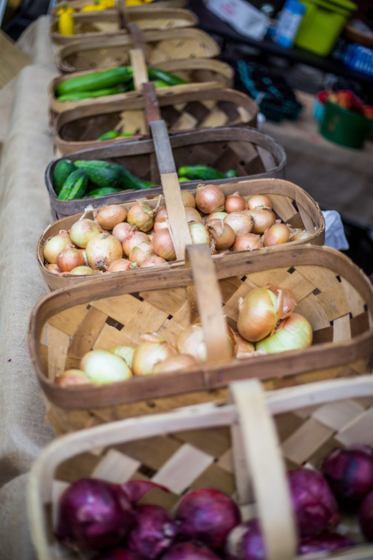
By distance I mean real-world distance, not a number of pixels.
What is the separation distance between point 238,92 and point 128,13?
1.39 metres

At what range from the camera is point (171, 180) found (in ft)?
3.42

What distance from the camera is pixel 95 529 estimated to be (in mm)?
582

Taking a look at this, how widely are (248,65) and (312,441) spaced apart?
3.38m

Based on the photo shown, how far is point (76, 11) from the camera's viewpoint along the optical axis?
285cm

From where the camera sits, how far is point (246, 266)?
92 centimetres

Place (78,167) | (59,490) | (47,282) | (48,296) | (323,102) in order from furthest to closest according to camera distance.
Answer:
(323,102), (78,167), (47,282), (48,296), (59,490)

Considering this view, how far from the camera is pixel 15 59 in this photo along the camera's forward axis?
2752mm

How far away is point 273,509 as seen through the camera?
48 centimetres

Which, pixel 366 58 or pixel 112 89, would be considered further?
pixel 366 58

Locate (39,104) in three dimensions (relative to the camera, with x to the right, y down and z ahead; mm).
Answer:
(-899, -1067, 2398)

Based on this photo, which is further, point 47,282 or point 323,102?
point 323,102

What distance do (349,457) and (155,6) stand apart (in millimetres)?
3060

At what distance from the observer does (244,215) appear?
1.18m

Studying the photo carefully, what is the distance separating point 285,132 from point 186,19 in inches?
40.2

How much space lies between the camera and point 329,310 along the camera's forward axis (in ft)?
3.08

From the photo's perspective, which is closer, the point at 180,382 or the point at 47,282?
the point at 180,382

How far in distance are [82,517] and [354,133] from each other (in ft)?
9.73

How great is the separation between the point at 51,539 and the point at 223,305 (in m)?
0.59

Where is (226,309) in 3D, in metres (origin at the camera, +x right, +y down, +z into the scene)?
(0.10, 0.08, 0.99)

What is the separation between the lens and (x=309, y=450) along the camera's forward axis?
28.0 inches

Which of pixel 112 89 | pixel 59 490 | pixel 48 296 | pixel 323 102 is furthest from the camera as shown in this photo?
pixel 323 102

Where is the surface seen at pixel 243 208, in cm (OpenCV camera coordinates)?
(18, -23, 125)
